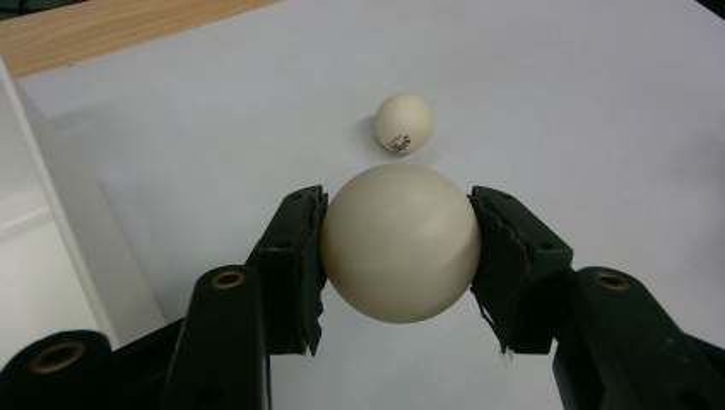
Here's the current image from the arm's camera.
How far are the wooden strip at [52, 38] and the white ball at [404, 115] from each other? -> 29.7 centimetres
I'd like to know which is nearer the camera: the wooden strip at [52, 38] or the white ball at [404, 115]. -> the white ball
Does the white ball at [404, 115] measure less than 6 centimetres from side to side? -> yes
